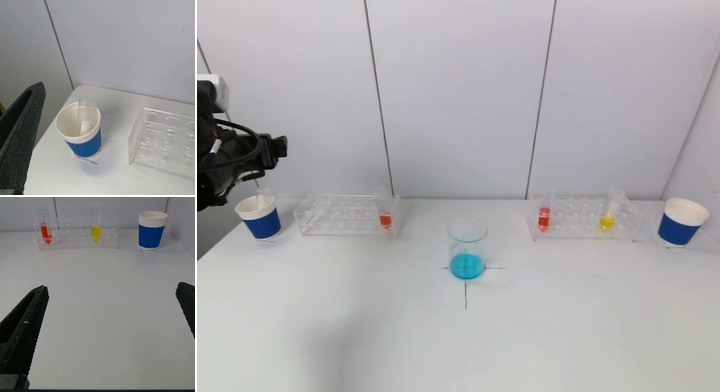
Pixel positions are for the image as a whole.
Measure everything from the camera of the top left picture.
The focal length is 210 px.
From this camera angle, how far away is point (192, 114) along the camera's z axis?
17.46 inches

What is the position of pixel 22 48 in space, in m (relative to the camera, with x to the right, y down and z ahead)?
(-0.208, -0.135, 0.591)

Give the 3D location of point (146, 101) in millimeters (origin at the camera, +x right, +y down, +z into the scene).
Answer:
(120, 11, 496)

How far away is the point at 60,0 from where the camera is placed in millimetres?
414

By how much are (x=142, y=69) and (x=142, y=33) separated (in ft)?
0.30

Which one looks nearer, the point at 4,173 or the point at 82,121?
the point at 4,173

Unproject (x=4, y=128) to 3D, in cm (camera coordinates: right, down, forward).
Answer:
(-3.8, 1.3, 8.9)

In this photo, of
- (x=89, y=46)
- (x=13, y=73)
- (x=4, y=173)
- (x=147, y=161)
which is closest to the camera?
(x=4, y=173)

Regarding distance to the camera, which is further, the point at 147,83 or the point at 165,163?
the point at 147,83

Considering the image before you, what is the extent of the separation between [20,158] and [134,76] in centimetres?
41.7

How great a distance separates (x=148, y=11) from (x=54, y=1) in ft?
0.64

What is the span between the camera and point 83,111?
402 mm

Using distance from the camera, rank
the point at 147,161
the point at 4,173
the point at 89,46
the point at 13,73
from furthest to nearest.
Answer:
1. the point at 13,73
2. the point at 89,46
3. the point at 147,161
4. the point at 4,173

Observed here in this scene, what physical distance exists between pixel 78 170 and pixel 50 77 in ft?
1.04

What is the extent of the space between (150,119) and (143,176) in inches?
4.25

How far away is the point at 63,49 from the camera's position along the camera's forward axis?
1.706 feet

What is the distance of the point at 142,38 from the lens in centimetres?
39.9

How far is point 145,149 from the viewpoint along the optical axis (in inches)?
15.69

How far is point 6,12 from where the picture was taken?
0.51m

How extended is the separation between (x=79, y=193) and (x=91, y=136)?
108 mm

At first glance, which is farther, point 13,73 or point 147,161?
point 13,73

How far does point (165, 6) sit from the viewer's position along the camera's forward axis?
336mm

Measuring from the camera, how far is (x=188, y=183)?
360 mm
